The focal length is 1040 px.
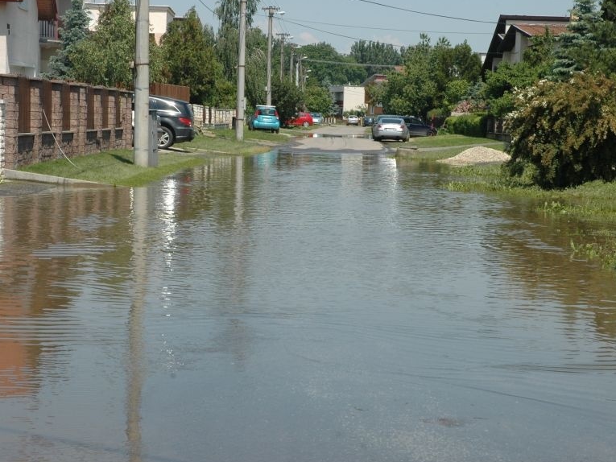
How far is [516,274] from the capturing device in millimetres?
11837

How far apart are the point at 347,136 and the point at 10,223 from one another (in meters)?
57.2

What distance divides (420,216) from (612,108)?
6.51 metres

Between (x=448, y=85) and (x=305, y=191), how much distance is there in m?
58.9

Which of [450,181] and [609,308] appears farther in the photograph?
[450,181]

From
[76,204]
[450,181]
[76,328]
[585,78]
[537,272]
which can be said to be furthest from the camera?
[450,181]

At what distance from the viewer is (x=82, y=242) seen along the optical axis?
1348cm

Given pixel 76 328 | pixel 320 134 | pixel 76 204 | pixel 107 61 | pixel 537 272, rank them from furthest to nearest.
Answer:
pixel 320 134
pixel 107 61
pixel 76 204
pixel 537 272
pixel 76 328

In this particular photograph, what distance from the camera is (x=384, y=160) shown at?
1502 inches

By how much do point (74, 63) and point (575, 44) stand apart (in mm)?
23483

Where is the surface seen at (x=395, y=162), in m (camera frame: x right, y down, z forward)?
(3.14, -2.46, 37.31)

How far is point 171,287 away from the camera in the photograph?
10386mm

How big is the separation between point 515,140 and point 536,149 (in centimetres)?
89

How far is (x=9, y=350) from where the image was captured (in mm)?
7638

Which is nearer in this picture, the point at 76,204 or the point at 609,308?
the point at 609,308

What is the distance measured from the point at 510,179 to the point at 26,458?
71.1ft

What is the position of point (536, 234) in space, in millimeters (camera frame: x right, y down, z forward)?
(3409, 54, 15538)

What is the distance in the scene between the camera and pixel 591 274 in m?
11.8

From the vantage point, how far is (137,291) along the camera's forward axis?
33.2 ft

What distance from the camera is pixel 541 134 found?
2288 cm

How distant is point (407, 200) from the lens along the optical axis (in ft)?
68.6

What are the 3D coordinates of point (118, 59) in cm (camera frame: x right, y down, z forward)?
(-877, -797, 4837)

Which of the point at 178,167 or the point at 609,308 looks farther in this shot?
the point at 178,167
